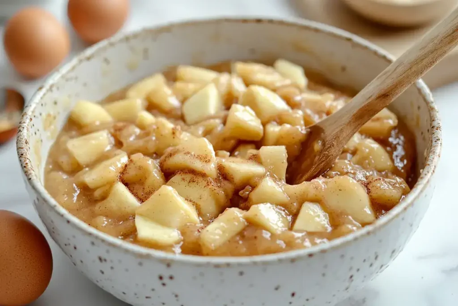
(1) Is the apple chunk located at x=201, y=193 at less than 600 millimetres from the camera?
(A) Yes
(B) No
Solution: A
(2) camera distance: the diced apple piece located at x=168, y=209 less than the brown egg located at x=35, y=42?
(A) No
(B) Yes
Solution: B
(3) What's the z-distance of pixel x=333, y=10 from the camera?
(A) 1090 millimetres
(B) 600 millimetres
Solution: B
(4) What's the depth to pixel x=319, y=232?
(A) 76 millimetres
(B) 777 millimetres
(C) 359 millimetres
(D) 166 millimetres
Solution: C
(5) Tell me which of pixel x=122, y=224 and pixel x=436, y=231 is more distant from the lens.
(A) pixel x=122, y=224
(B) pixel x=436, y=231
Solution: B
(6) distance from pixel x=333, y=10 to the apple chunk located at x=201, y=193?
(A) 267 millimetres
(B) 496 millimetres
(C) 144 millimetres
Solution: A
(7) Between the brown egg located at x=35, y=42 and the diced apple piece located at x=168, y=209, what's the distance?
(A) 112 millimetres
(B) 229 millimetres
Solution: B
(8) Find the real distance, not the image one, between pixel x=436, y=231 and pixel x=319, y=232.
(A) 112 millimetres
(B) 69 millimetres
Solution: A
